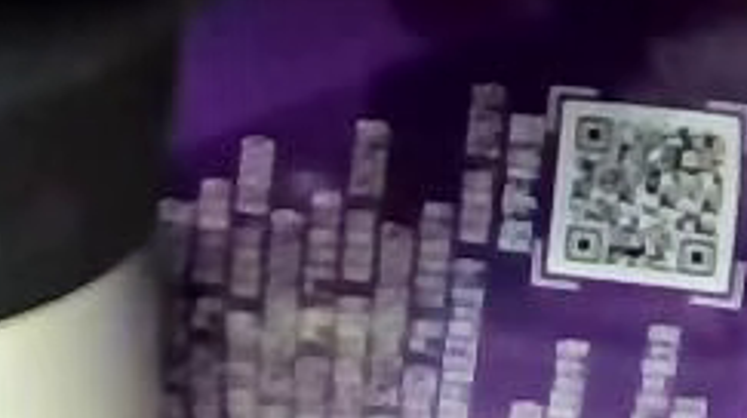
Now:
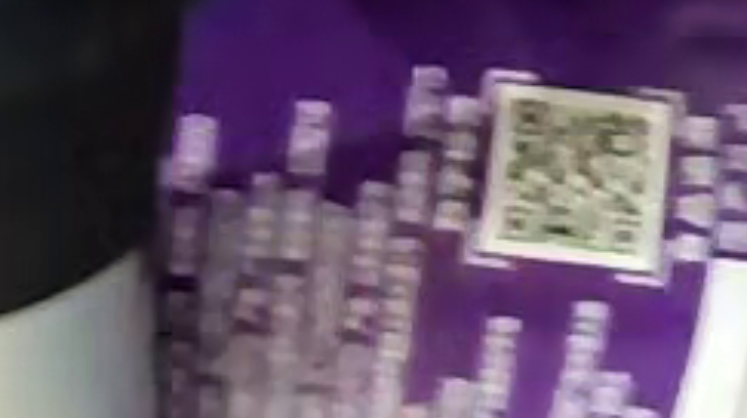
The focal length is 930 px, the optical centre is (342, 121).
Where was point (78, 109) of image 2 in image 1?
on the gripper
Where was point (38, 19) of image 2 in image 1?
on the gripper
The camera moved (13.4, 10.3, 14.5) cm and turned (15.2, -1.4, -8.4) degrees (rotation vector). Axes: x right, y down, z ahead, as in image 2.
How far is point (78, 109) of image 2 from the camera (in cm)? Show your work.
Match in image 1: it moves with the camera, so can't triangulate
Depth by eye ≈ 5.6 cm
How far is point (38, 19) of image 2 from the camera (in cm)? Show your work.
Match in image 1: it moves with the camera, so can't triangulate
Depth by eye ≈ 5.0 cm
